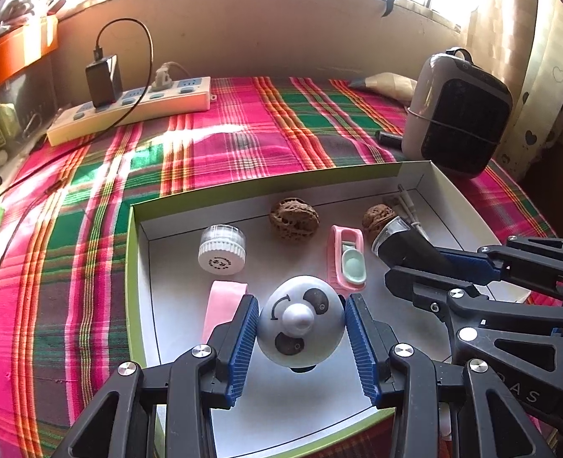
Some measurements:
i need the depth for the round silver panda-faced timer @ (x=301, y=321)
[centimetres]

10.3

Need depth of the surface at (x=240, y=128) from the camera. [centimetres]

26.7

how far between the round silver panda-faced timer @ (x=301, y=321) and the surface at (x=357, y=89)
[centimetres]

43.6

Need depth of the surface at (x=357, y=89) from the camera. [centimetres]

40.3

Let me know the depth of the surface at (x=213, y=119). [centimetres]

28.0

